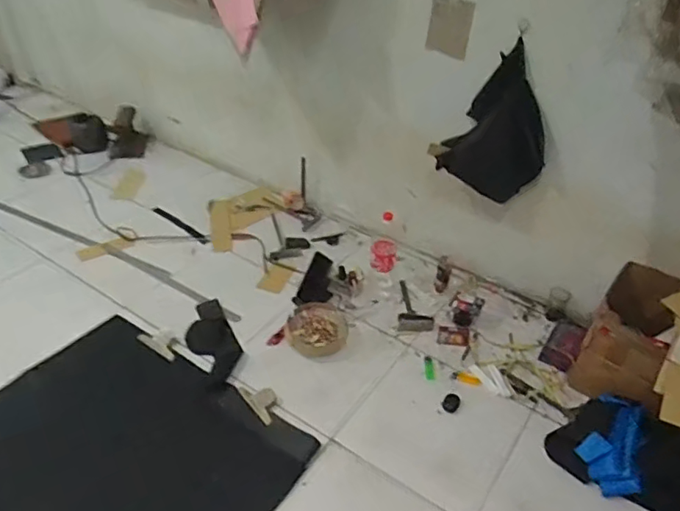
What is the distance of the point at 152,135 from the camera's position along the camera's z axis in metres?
2.43

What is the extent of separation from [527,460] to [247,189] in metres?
1.36

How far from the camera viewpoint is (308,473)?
1.37 meters

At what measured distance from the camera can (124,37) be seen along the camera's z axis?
211.5 cm

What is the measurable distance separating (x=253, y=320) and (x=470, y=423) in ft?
2.29

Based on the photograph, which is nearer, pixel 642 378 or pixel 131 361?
pixel 642 378

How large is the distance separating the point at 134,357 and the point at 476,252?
1.08 meters

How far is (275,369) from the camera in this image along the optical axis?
5.239 feet

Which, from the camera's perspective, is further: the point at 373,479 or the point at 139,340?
the point at 139,340

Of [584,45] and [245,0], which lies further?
[245,0]

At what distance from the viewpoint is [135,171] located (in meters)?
2.23

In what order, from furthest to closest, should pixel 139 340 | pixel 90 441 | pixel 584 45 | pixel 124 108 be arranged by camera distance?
1. pixel 124 108
2. pixel 139 340
3. pixel 90 441
4. pixel 584 45

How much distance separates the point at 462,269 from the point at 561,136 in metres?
0.56

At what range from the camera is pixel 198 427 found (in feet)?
4.85

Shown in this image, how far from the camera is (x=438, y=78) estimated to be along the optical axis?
157.0 centimetres

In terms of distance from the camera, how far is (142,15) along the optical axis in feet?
6.46

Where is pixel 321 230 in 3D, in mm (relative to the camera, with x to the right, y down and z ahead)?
(-64, -91, 2050)

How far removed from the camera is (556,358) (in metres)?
1.57

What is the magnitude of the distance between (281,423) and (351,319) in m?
0.38

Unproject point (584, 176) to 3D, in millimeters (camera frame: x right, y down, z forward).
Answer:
(658, -213, 1492)

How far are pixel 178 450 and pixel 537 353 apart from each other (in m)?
1.01

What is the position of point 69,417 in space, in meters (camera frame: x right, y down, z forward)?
(-0.683, 0.409, 1.490)

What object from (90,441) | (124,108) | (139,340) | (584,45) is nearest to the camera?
(584,45)
